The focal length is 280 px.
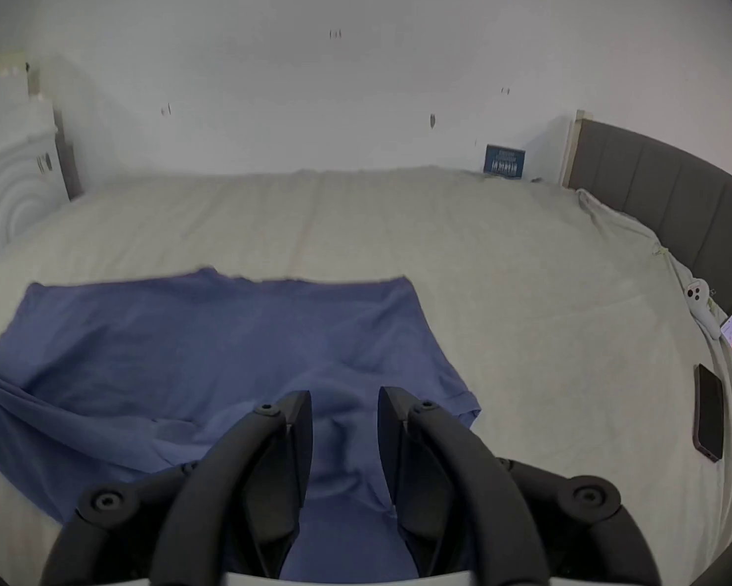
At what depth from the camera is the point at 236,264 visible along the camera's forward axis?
369 millimetres

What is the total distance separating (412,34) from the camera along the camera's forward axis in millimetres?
639

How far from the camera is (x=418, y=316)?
303 millimetres

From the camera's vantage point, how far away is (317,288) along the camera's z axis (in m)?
0.328

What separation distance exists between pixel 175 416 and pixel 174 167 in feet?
3.443

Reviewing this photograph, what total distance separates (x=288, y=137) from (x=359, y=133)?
0.792 ft

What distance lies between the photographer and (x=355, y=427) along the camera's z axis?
201 millimetres

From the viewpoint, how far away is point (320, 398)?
0.217m

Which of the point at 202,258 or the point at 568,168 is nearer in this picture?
the point at 202,258

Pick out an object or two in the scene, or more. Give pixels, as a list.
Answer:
- dark phone (708, 409)
- grey headboard (695, 198)

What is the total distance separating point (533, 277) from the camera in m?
0.377

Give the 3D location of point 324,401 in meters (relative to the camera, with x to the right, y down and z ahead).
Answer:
(-0.032, 0.088, 0.216)

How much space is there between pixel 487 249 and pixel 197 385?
0.443 m

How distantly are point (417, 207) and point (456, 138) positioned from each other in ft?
1.704

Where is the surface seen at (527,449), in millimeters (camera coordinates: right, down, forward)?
(137, 134, 191)

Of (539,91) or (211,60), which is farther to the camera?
(539,91)

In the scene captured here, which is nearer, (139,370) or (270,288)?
(139,370)

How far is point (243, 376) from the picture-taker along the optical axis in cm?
22.9
